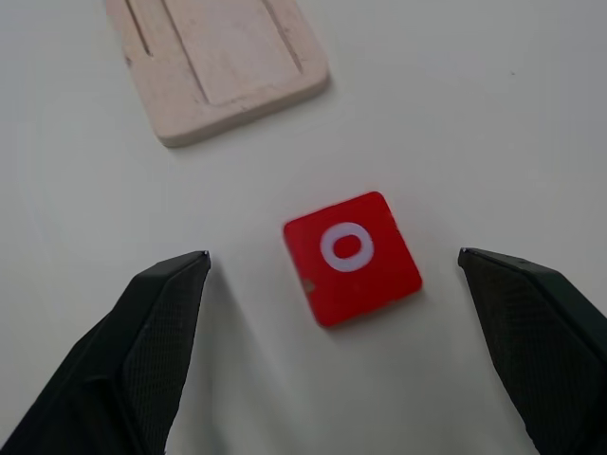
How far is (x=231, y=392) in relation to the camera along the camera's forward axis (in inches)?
3.95

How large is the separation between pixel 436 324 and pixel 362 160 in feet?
0.17

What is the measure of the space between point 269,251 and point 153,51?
0.08 metres

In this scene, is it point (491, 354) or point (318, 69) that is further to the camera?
point (318, 69)

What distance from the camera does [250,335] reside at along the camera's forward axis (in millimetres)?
104

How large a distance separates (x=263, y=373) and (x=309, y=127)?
0.08 meters

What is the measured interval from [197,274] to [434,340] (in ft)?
0.21

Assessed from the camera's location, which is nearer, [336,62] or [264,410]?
[264,410]

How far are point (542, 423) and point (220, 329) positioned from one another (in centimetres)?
7.7

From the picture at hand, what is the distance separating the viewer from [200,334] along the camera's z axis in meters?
0.10

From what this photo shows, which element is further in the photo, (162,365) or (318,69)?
(318,69)

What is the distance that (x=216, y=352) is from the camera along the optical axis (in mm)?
103

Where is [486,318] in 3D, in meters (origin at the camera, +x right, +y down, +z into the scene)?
(0.045, 0.022, 0.088)

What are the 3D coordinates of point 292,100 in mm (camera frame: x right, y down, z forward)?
(-2, -42, 123)

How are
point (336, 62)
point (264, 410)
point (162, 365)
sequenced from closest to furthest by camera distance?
point (162, 365)
point (264, 410)
point (336, 62)

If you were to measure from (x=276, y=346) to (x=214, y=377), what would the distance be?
0.73 inches

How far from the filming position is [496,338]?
0.279ft

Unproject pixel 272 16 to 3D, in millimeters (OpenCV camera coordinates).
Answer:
(-9, -73, 129)

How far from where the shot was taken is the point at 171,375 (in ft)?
0.24

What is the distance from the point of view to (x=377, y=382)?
10.0cm

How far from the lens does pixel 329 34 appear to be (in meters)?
0.13

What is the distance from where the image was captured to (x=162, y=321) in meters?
0.07

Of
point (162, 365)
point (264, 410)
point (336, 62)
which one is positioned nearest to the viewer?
point (162, 365)
